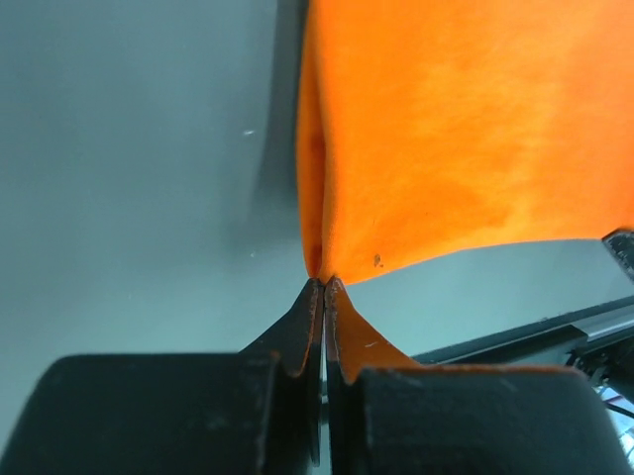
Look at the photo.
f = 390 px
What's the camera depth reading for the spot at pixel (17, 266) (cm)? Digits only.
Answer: 12.4
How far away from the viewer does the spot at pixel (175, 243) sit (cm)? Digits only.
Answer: 14.5
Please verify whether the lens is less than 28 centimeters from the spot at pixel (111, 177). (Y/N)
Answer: Y
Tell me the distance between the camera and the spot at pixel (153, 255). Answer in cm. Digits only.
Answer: 14.3
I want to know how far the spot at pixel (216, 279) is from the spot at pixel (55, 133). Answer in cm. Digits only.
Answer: 7.6
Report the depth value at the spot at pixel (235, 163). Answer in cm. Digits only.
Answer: 14.1
